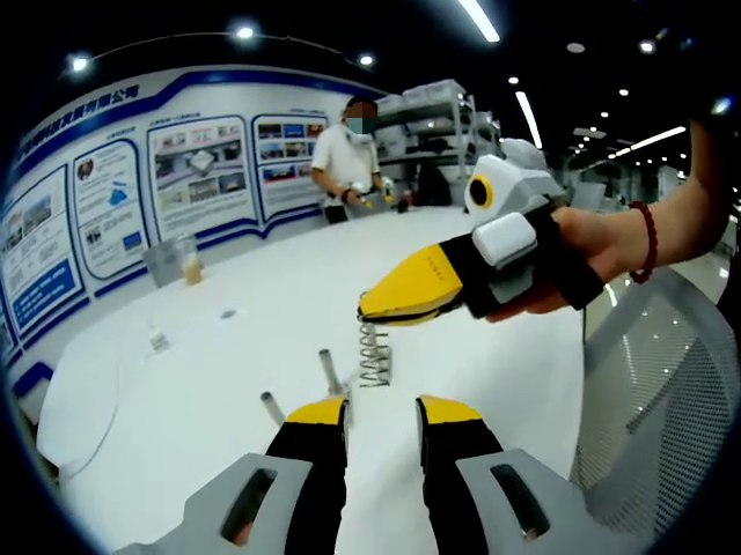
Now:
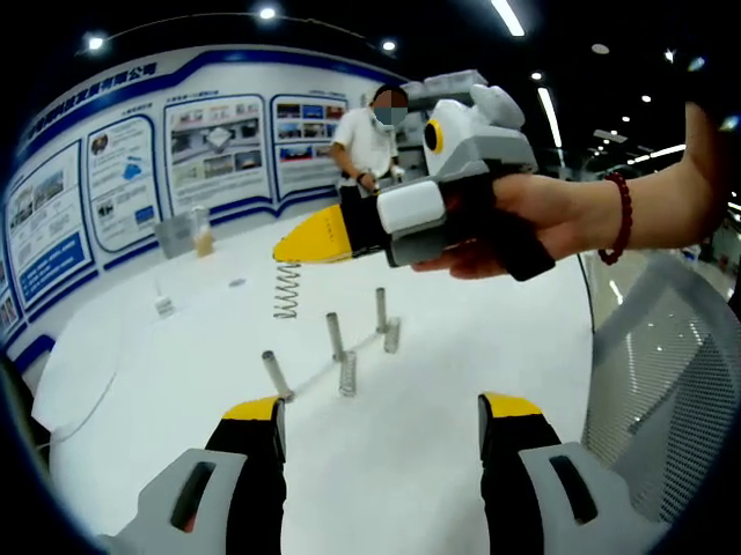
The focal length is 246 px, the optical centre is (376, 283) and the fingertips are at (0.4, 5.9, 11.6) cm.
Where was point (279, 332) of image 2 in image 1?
[275, 367]
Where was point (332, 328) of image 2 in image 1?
[326, 365]
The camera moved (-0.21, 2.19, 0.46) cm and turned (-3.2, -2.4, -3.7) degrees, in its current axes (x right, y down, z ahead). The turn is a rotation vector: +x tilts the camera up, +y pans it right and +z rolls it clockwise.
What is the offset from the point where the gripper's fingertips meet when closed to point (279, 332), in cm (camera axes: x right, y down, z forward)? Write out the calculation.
In image 1: (275, 367)
Lens distortion: too large to triangulate
Depth ≈ 30.8 cm
Right of the camera ≈ -13.1 cm
Down from the camera ≈ 6.6 cm
From the fingertips = (right, down, depth) − fingertips = (-13.1, 6.6, 30.8) − (0.4, 5.9, 11.6) = (-13.5, 0.7, 19.2) cm
Between the fingers? no
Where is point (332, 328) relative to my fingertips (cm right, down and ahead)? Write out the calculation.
In image 1: (326, 365)
Lens distortion: too large to triangulate
Depth ≈ 23.9 cm
Right of the camera ≈ -4.4 cm
Down from the camera ≈ 4.5 cm
From the fingertips = (right, down, depth) − fingertips = (-4.4, 4.5, 23.9) − (0.4, 5.9, 11.6) = (-4.8, -1.4, 12.3) cm
Between the fingers? no
